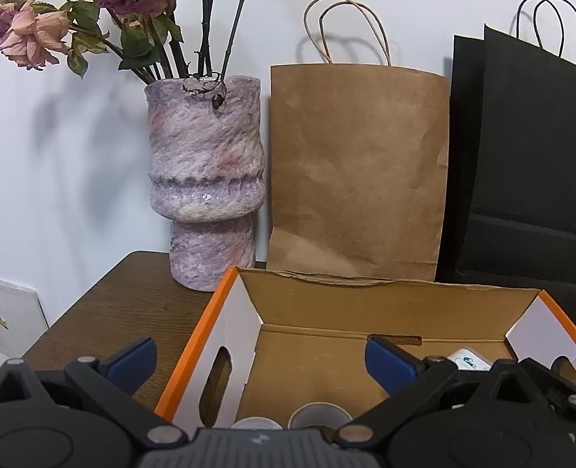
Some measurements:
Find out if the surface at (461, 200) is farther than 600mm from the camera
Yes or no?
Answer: no
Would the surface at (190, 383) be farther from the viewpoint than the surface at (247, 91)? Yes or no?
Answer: no
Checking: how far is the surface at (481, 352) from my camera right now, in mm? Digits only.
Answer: 284
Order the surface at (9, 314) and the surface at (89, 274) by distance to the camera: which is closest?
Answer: surface at (89, 274)
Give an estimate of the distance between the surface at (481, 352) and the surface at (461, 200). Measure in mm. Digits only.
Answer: 161
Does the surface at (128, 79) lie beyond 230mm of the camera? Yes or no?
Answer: yes
